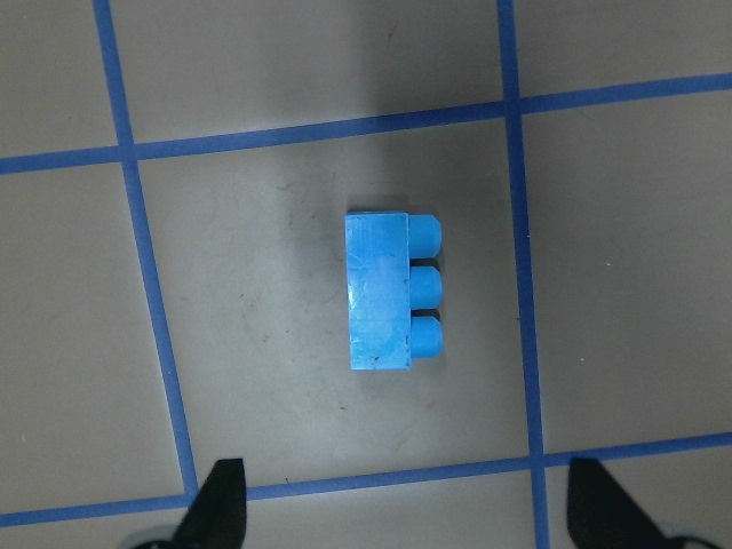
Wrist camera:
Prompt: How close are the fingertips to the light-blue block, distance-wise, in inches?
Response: Around 6.4 inches.

